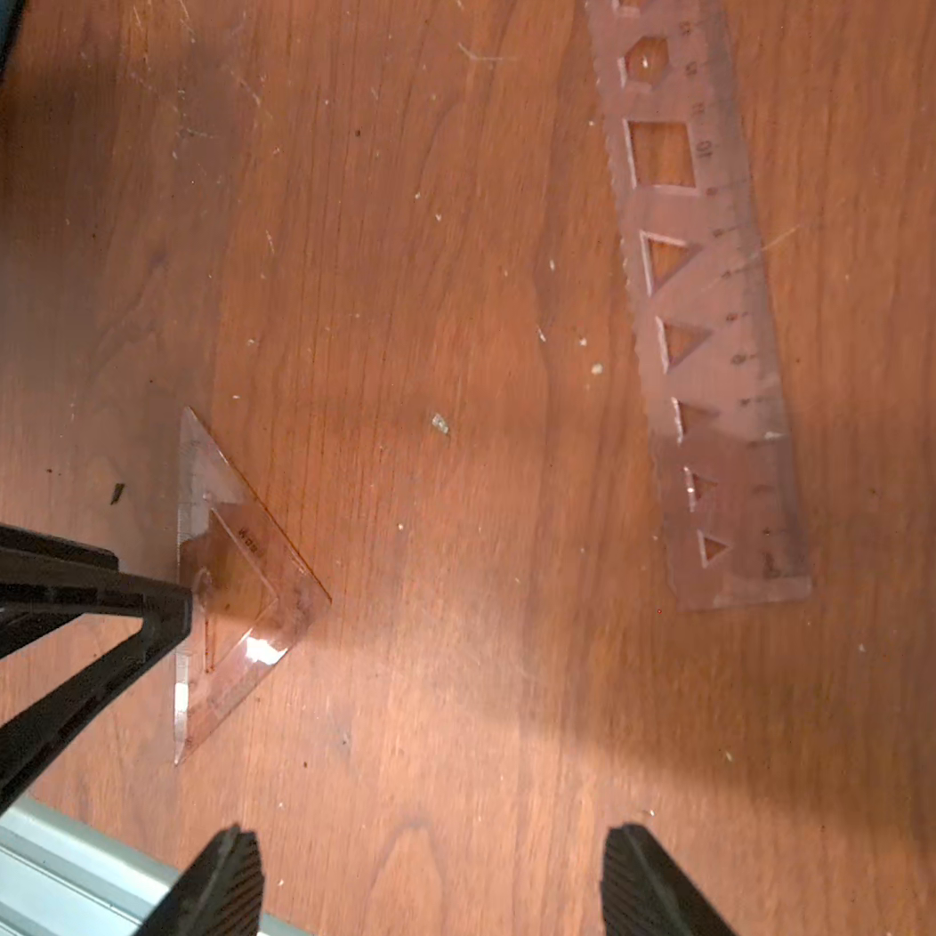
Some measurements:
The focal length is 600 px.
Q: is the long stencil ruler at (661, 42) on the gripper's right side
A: Yes
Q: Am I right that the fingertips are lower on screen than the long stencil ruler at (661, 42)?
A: Yes
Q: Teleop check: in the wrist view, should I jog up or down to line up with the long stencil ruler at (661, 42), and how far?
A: 123 mm up
